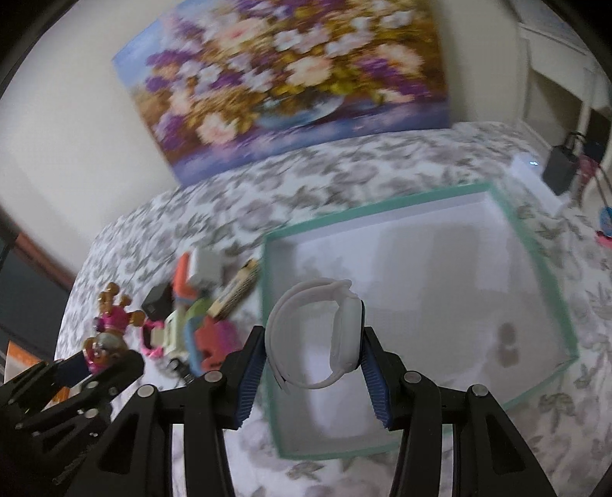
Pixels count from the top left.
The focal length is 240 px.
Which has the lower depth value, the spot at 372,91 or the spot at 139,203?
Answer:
the spot at 372,91
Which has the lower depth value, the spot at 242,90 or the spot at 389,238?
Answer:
the spot at 389,238
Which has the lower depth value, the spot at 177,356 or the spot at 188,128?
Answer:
the spot at 177,356
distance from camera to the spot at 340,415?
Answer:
165 mm
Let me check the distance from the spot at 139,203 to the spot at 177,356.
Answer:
538 mm
